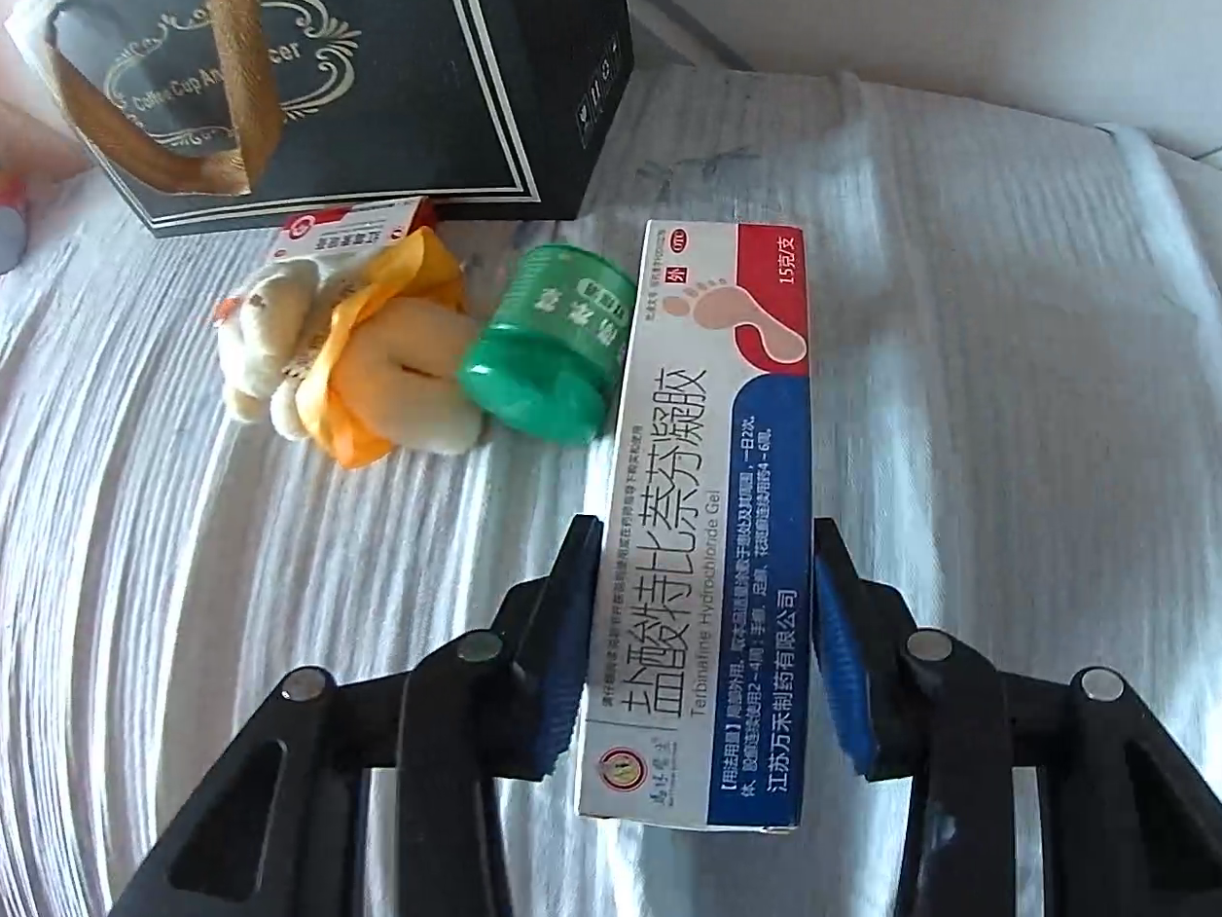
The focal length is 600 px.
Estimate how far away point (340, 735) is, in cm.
6.1
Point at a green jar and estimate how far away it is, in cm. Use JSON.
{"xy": [544, 365], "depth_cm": 14.6}
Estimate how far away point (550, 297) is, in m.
0.149
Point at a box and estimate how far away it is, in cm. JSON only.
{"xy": [700, 633], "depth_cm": 9.9}
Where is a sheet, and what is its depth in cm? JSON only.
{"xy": [1123, 413], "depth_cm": 16.7}
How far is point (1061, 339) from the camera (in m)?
0.181
